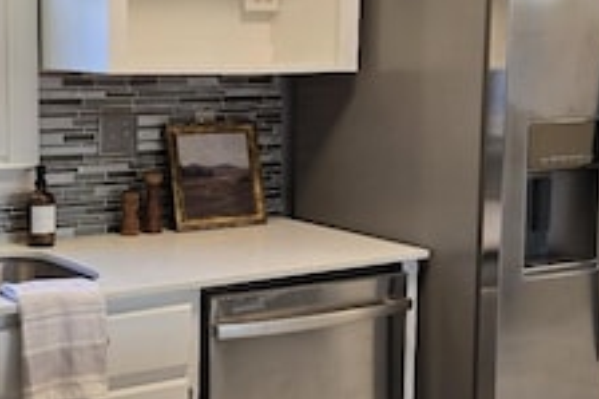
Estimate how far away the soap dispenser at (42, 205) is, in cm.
281.2
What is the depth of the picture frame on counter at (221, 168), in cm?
314.3
